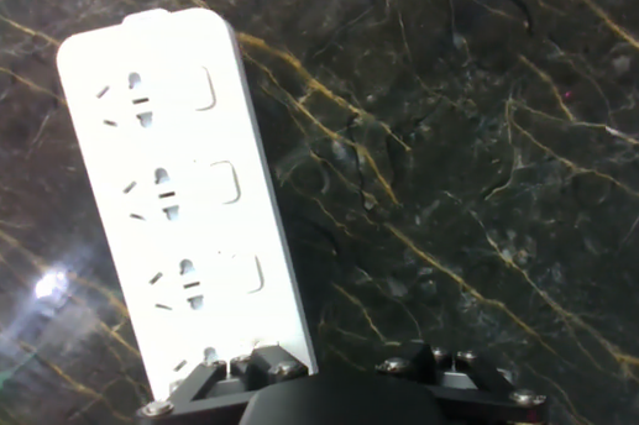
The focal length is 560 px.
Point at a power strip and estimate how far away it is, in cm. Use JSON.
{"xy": [152, 72], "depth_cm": 24.0}
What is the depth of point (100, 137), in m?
0.242
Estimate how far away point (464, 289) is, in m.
0.289
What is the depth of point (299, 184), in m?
0.278
